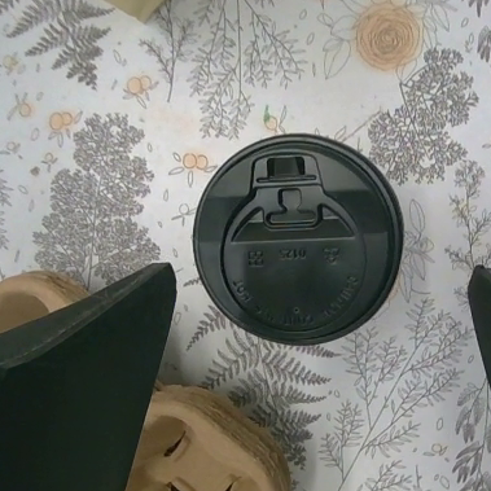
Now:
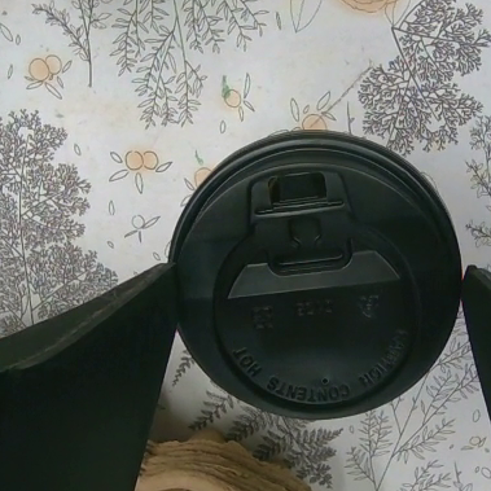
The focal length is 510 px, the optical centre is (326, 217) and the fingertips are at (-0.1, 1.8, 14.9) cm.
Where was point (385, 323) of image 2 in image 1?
[342, 270]
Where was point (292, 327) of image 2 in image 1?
[275, 267]
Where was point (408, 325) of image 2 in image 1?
[358, 274]
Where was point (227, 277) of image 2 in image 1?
[233, 227]
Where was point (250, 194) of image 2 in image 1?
[254, 168]
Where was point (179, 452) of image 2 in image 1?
[180, 392]
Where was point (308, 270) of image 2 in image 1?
[291, 227]
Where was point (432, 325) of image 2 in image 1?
[377, 278]
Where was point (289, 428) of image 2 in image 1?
[276, 405]
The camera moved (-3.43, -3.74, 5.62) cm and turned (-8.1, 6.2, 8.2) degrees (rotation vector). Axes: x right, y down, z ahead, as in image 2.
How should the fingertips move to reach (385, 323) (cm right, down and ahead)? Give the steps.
In image 1: (342, 270)
Lens distortion: small
With the camera's turn undone = (342, 270) rotated by (8.1, -6.2, -8.2) degrees = (289, 199)
Shift in y = 199 - 323 = -124 px
Pixels from centre = 199 - 217 = -18 px
Depth = (focal length * move down - pixels from centre * move ahead) / shift = (510 * (-3.74) - (-18) * 5.62) / (-124) = (-1907.4 - (-101.16)) / (-124) = -1806.24 / (-124) = 14.6 cm
Right of the camera = (x - centre x) * depth / focal length = (385 - 326) * 14.6 / 510 = 1.7 cm
Down from the camera = (y - centre y) * depth / focal length = (323 - 217) * 14.6 / 510 = 3.0 cm
Offset = (right, down, depth) - fingertips = (1.7, 3.0, 14.6) - (-0.1, 1.8, 14.9) = (1.8, 1.2, -0.3) cm
Would closing now pinch that exact spot? yes
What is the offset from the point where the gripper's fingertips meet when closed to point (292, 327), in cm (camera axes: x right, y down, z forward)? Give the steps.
In image 1: (275, 267)
Lens distortion: small
With the camera's turn undone = (275, 267) rotated by (8.1, -6.2, -8.2) degrees = (222, 206)
Shift in y = 206 - 327 = -121 px
Pixels from centre = 206 - 217 = -11 px
Depth = (focal length * move down - pixels from centre * move ahead) / shift = (510 * (-3.74) - (-11) * 5.62) / (-121) = (-1907.4 - (-61.82)) / (-121) = -1845.58 / (-121) = 15.3 cm
Right of the camera = (x - centre x) * depth / focal length = (292 - 326) * 15.3 / 510 = -1.0 cm
Down from the camera = (y - centre y) * depth / focal length = (327 - 217) * 15.3 / 510 = 3.3 cm
Offset = (right, down, depth) - fingertips = (-1.0, 3.3, 15.3) - (-0.1, 1.8, 14.9) = (-0.9, 1.5, 0.4) cm
Would closing now pinch that exact spot? maybe
